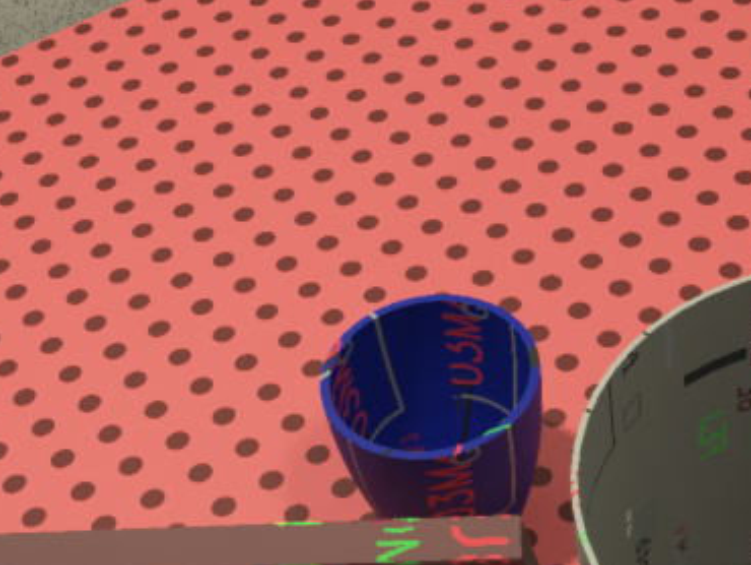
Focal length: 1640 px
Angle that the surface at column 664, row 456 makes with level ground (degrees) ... 90°
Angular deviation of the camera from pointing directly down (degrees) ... 47°
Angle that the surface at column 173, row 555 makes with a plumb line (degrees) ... 66°
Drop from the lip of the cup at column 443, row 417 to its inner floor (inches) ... 2.4 inches
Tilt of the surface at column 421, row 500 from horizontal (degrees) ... 84°
